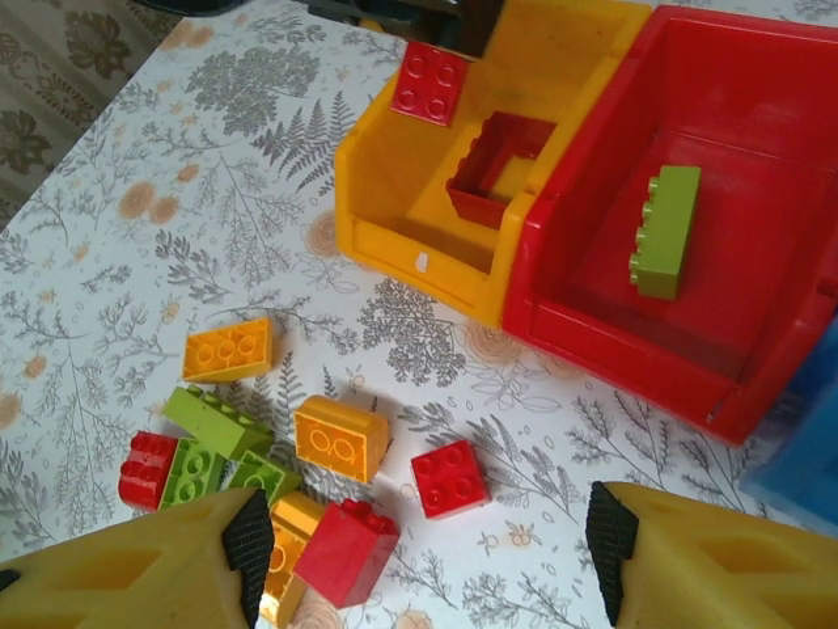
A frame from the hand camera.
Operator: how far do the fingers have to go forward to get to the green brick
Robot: 181 mm
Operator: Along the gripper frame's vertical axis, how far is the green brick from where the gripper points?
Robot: 2 mm up
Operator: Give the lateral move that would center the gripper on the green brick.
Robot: 123 mm to the right
